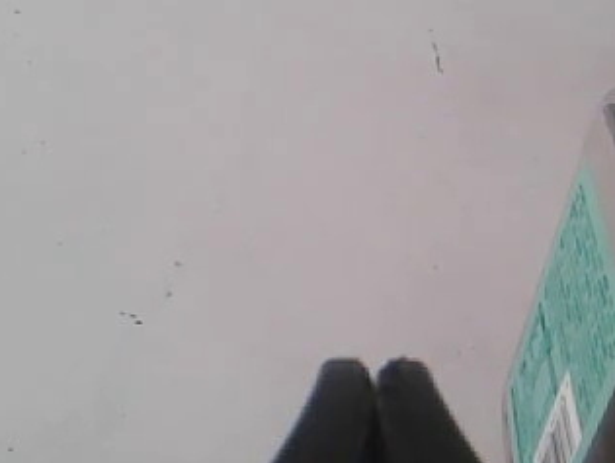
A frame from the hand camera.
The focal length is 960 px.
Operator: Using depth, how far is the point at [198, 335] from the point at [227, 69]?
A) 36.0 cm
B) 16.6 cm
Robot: B) 16.6 cm
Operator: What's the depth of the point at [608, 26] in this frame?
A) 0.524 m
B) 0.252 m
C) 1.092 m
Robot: A) 0.524 m
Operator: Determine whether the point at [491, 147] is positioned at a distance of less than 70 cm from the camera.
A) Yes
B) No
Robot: A) Yes
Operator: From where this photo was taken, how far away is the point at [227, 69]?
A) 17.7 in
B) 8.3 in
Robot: A) 17.7 in
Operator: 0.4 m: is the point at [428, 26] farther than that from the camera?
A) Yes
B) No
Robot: A) Yes
